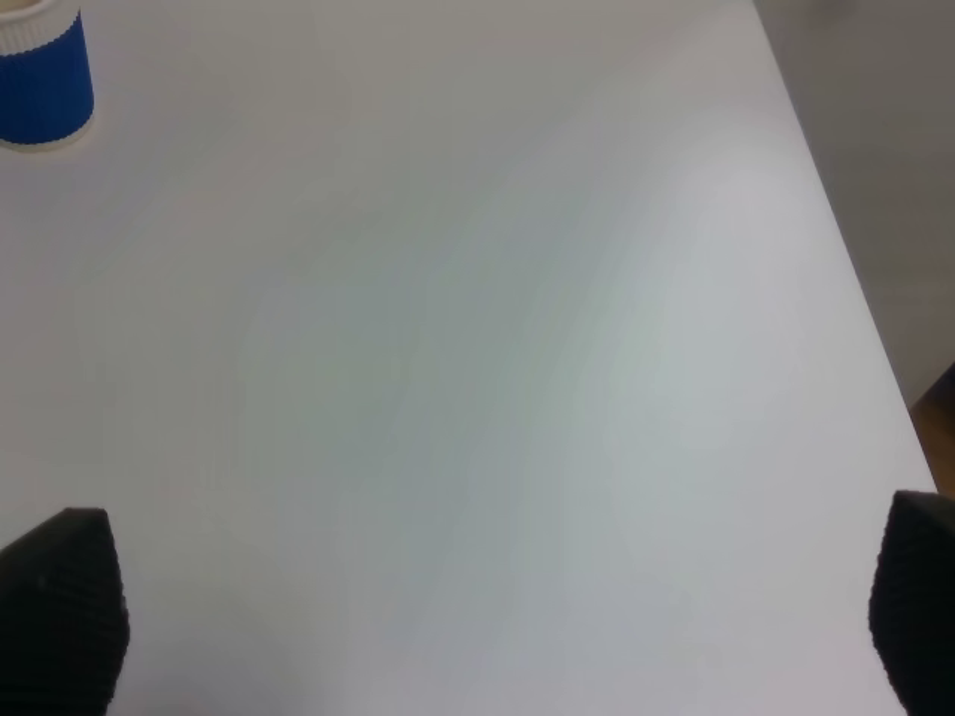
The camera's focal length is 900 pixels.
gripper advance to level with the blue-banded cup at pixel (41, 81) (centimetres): 29.8
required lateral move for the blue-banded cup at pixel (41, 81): left
